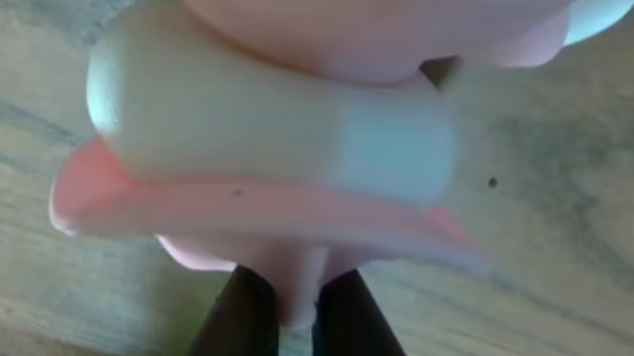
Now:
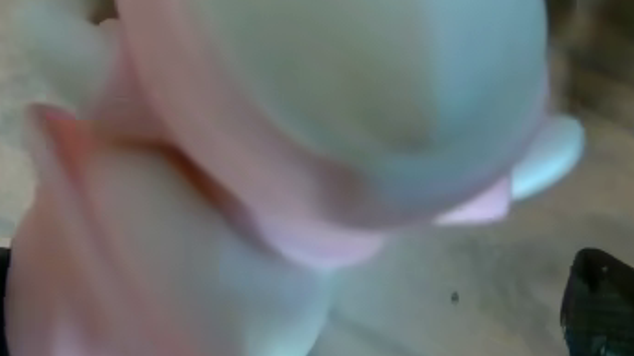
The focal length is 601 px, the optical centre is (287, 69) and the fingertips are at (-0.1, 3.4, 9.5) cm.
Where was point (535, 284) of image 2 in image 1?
[578, 170]
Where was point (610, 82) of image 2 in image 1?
out of view
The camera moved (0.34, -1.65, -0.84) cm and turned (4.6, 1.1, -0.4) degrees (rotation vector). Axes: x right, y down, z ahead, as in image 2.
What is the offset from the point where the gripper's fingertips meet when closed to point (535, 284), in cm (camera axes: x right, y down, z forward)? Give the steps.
In image 1: (578, 170)
Lens distortion: small
Corrected for the turn = (578, 170) rotated by (-4.6, -1.1, 0.4) degrees = (568, 221)
Disparity in y = 221 - 284 = -63 px
Pixels from centre = 221 - 69 = 152 px
Depth = (focal length * move down - pixels from centre * move ahead) / disparity = (601 * (-1.65) - 152 * (-0.84)) / (-63) = (-991.65 - (-127.68)) / (-63) = -863.97 / (-63) = 13.7 cm
Right of the camera = (x - centre x) * depth / focal length = (535 - 287) * 13.7 / 601 = 5.7 cm
Down from the camera = (y - centre y) * depth / focal length = (284 - 69) * 13.7 / 601 = 4.9 cm
From the fingertips = (right, down, depth) - fingertips = (5.7, 4.9, 13.7) - (-0.1, 3.4, 9.5) = (5.8, 1.5, 4.2) cm
If I closed now, would that point be between the fingertips? no
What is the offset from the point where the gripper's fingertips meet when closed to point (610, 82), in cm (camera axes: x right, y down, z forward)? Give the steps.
In image 1: out of view, so can't triangulate
Estimated depth ≈ 10.4 cm
Right of the camera = (x - centre x) * depth / focal length = (610 - 287) * 10.4 / 601 = 5.6 cm
Down from the camera = (y - centre y) * depth / focal length = (82 - 69) * 10.4 / 601 = 0.2 cm
From the fingertips = (right, down, depth) - fingertips = (5.6, 0.2, 10.4) - (-0.1, 3.4, 9.5) = (5.7, -3.2, 0.9) cm
If I closed now, would that point be between the fingertips? no
